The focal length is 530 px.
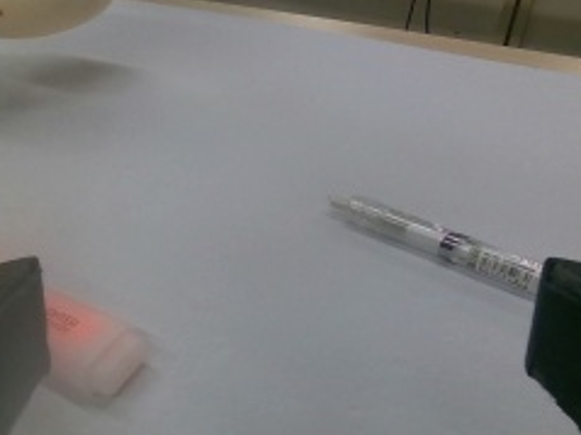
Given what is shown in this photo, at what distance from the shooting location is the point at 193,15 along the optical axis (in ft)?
1.570

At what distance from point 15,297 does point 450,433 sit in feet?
0.430

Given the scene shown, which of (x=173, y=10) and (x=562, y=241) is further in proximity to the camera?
(x=173, y=10)

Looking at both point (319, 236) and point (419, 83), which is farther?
point (419, 83)

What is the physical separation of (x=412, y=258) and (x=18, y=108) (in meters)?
0.258

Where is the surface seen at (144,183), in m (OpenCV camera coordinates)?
(-0.072, -0.017, 0.257)

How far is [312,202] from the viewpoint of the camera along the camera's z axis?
0.249 m

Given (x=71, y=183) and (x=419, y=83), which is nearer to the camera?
(x=71, y=183)

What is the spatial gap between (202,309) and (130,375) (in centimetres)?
3.7

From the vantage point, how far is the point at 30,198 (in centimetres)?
24.4

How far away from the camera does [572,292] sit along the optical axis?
0.273 ft

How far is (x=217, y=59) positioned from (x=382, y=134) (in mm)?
154

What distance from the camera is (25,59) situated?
389 millimetres

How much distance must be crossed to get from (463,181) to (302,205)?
0.082m

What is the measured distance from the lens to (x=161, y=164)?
273 mm

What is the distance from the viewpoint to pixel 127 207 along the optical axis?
240 mm

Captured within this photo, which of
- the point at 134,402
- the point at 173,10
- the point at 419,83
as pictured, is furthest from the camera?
the point at 173,10

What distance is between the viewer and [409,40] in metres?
0.503

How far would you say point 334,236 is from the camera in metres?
0.228

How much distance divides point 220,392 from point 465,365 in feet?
0.263

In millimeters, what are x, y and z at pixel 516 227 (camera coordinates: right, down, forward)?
(97, 5, 239)

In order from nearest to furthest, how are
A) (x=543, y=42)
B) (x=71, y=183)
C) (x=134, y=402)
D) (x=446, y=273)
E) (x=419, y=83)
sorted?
(x=134, y=402) → (x=446, y=273) → (x=71, y=183) → (x=419, y=83) → (x=543, y=42)

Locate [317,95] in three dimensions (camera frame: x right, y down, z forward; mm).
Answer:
(16, -78, 346)
